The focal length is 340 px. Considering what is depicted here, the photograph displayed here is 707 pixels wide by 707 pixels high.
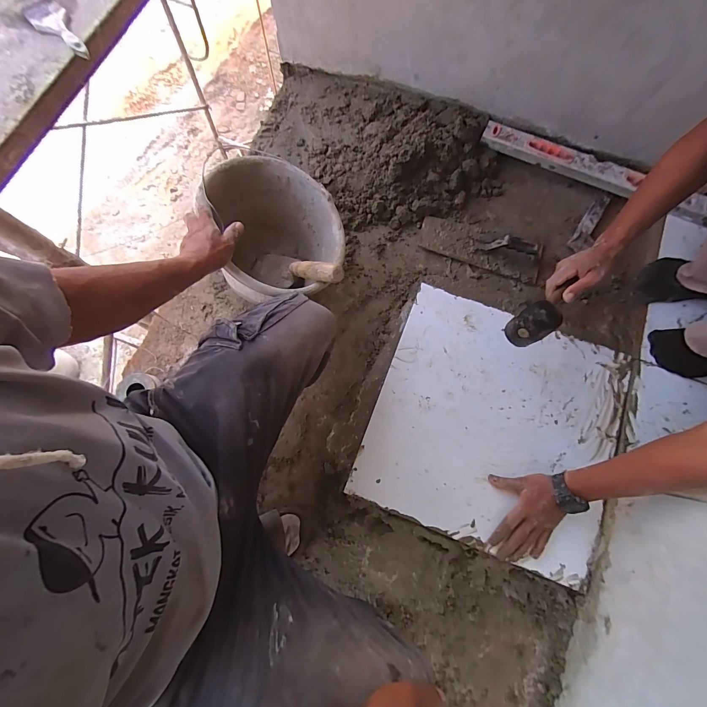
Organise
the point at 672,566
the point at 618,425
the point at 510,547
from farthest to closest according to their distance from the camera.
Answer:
the point at 618,425 > the point at 510,547 > the point at 672,566

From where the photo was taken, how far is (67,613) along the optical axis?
0.186m

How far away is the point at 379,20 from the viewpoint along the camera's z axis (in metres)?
0.790

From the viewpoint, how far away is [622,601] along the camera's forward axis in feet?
1.903

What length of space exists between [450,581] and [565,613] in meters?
0.231

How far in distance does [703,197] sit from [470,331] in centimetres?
67.3

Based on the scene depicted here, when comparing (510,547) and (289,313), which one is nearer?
(289,313)

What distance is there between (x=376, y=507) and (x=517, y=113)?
102.9cm

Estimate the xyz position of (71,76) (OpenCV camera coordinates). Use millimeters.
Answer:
(-604, -594, 719)

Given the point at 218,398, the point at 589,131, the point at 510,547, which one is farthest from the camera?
the point at 589,131

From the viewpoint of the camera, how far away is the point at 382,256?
85.2cm

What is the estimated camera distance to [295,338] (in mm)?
520

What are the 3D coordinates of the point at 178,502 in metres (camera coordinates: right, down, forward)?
(-0.168, 0.143, 0.321)

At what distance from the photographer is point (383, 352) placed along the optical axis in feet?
2.542

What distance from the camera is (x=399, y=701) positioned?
36.0 cm

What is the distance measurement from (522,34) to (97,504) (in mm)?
1082

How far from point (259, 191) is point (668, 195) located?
2.570 ft

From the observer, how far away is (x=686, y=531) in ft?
1.700

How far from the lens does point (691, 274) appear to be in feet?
2.273

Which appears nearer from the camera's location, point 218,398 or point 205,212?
point 218,398

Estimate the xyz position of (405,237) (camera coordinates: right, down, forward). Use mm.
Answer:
(135, -299, 868)

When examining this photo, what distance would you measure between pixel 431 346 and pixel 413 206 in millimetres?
369

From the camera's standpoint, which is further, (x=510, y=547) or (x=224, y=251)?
(x=510, y=547)
